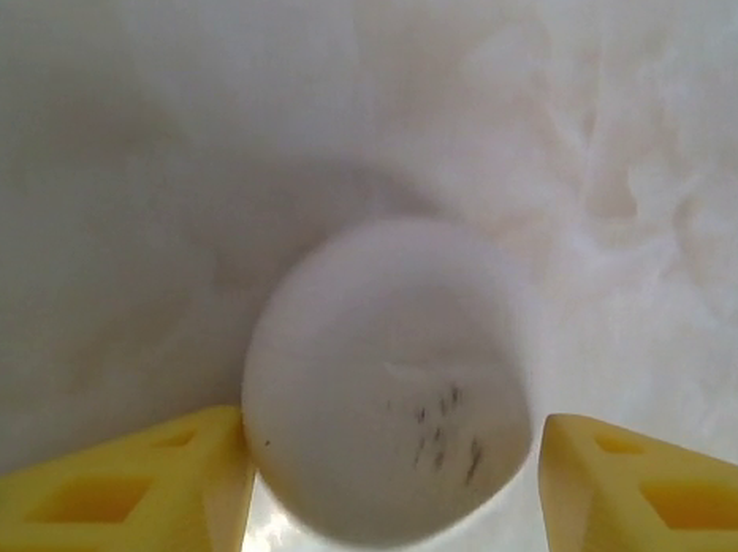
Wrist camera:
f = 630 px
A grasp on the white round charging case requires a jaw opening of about 4.1 cm.
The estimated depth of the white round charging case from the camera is 8.3 cm.
